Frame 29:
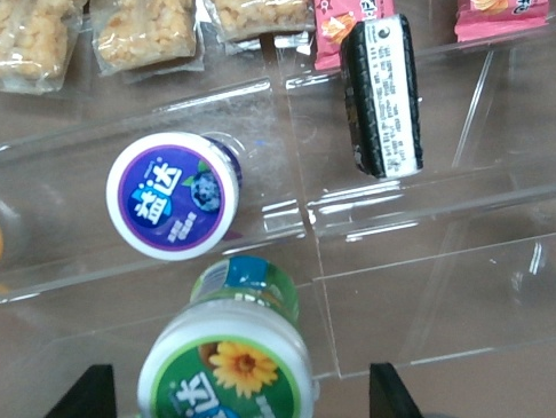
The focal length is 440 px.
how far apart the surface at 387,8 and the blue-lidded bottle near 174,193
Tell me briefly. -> Approximately 18.5 cm.
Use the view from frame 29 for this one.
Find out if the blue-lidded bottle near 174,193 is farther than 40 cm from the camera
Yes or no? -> No
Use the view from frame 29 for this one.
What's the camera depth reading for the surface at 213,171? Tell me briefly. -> I'd estimate 18.3 cm.
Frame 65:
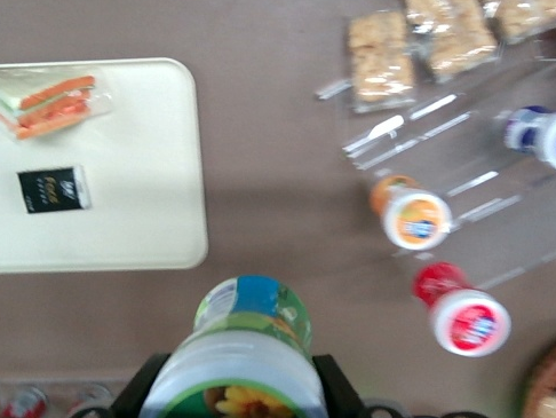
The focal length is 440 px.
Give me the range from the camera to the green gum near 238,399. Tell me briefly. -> 11.5 cm from the camera.
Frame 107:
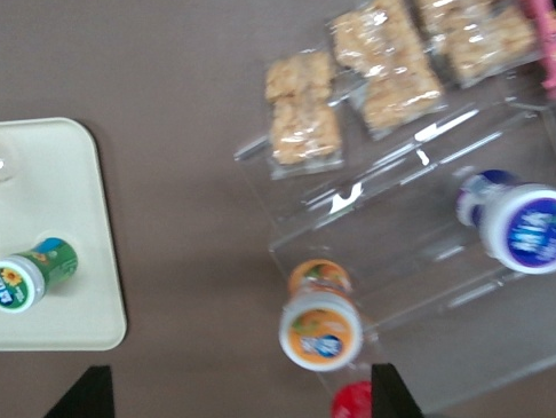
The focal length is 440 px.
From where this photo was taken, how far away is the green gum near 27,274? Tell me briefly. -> 40.7 cm from the camera.
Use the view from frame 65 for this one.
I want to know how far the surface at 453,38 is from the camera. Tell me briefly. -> I'd say 47.4 cm.
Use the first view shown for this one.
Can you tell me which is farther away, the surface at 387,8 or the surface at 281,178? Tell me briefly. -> The surface at 281,178 is further away.
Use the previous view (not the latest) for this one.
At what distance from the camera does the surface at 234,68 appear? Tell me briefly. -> About 52.8 cm from the camera.
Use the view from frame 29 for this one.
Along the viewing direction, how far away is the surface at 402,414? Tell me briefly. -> Its depth is about 10.6 cm.
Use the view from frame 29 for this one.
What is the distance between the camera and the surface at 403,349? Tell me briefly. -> I'd say 37.1 cm.
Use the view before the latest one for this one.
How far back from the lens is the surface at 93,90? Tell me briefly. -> Estimated at 53.2 cm.
